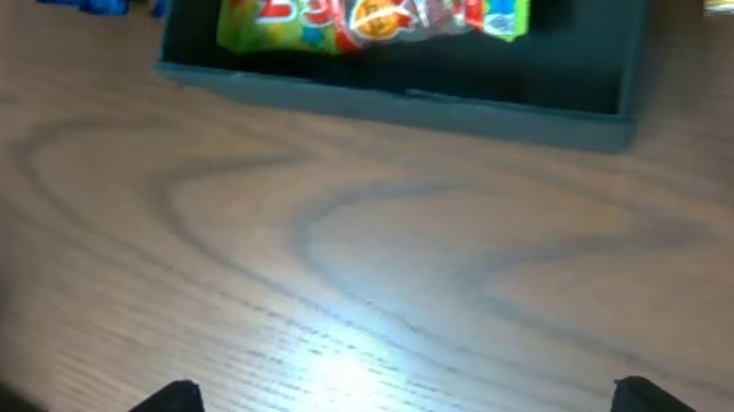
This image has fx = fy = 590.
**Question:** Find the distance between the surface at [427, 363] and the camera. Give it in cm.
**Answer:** Looks like 29.3 cm.

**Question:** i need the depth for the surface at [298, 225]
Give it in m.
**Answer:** Estimated at 0.323 m.

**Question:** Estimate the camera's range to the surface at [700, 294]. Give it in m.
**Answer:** The depth is 0.250 m.

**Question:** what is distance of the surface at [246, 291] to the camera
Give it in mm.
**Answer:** The camera is 333 mm from the surface at [246, 291].

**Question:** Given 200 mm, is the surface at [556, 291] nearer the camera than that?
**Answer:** No.

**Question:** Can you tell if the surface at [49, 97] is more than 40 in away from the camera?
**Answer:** No.

